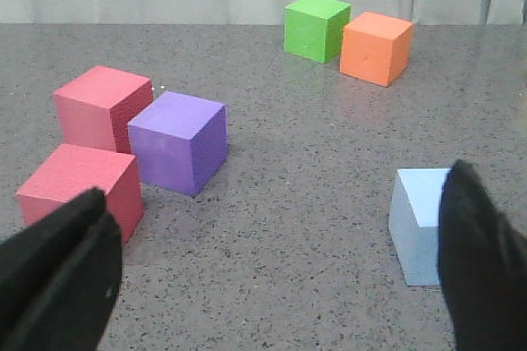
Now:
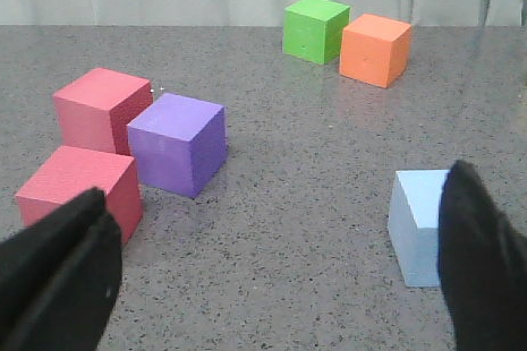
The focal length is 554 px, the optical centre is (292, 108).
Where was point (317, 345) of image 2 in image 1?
[318, 344]
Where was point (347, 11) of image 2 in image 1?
[348, 10]
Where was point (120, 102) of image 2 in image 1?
[121, 100]
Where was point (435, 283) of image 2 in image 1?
[436, 282]
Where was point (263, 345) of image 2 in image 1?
[264, 344]
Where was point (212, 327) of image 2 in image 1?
[213, 326]
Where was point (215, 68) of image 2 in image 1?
[216, 66]
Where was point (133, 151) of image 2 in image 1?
[133, 149]
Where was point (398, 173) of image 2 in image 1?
[399, 172]
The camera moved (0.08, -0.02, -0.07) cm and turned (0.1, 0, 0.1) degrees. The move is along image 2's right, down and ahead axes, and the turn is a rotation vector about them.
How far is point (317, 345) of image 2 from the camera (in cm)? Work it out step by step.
In image 1: (318, 344)
Lens distortion: small
Corrected for the turn = (318, 344) rotated by (-0.1, 0, -0.1) degrees = (318, 345)
Parallax in x = 318 - 317 = 1 px, too small to triangulate
Depth ~ 35.6 cm
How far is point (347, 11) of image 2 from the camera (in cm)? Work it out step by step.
In image 1: (348, 10)
Lens distortion: small
Corrected for the turn = (348, 10) rotated by (-0.1, 0, -0.1) degrees = (348, 11)
Parallax in x = 348 - 347 = 1 px, too small to triangulate
Depth ~ 68.9 cm
